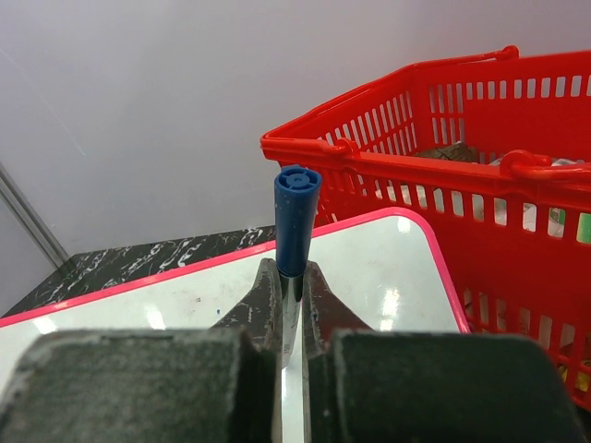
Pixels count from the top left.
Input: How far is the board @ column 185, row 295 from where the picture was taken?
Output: Roughly 23.9 centimetres from the viewpoint.
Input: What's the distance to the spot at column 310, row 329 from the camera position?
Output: It's 8.9 centimetres away.
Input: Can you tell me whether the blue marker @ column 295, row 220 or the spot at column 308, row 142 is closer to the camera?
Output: The blue marker @ column 295, row 220 is nearer.
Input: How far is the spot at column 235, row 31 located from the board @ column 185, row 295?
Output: Estimated: 48.1 centimetres.
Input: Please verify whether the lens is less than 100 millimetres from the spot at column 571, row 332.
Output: No.
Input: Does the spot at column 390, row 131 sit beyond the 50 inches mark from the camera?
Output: No.
